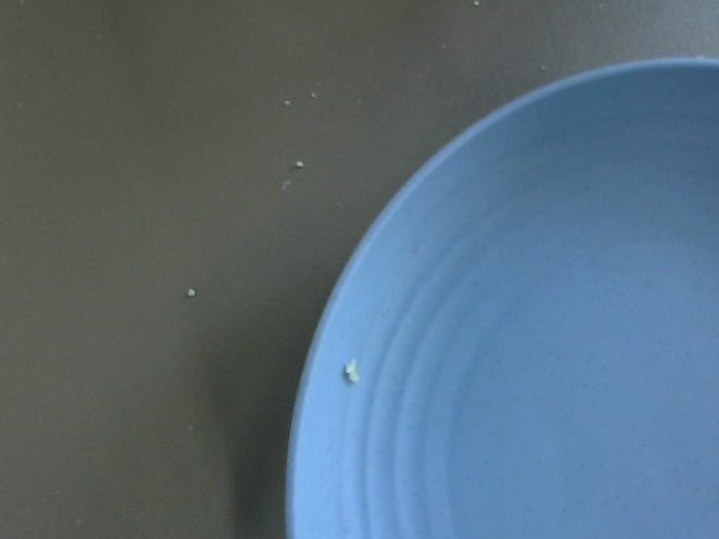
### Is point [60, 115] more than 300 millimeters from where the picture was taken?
no

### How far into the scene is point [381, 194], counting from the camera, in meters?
0.183 meters

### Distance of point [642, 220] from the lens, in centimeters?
18.4 centimeters

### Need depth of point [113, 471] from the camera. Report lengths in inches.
6.4 inches

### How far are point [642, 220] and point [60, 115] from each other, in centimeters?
17.3 centimeters

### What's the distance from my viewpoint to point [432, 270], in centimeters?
16.8 centimeters

